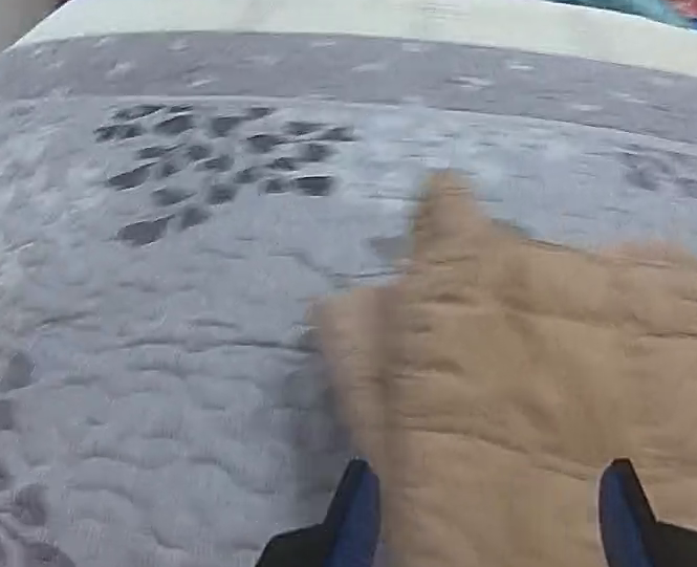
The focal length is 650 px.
Depth to pixel (207, 269), please.
1) 32.9 centimetres
2) 53.9 centimetres
1
Depth to pixel (135, 424), please.
1) 55.7 centimetres
2) 25.5 centimetres
2
Depth to the grey leaf-patterned bedspread at (16, 317), please.
1) 51.4 centimetres
2) 30.7 centimetres
2
Depth to pixel (629, 177), please.
1) 40.2 centimetres
2) 123.7 centimetres
3) 70.5 centimetres
4) 22.9 centimetres
1
Depth to pixel (601, 345), please.
1) 104.0 centimetres
2) 50.4 centimetres
3) 24.4 centimetres
4) 11.8 centimetres
3
